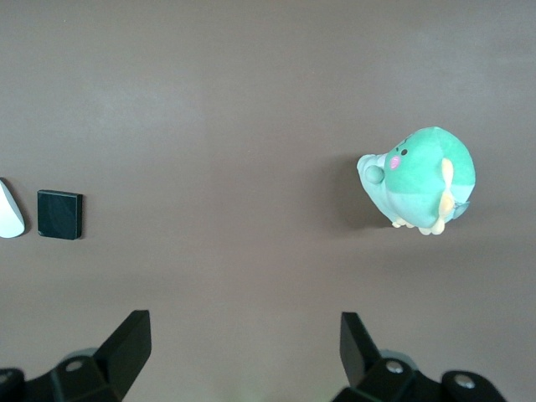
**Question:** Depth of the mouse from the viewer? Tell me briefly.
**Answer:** Close to 23.0 inches.

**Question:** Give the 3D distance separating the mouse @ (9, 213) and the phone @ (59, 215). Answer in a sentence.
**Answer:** That's roughly 3.8 inches.

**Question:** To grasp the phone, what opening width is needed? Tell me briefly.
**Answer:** Roughly 3.1 inches.

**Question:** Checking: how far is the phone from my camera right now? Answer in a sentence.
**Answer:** The depth is 22.7 inches.

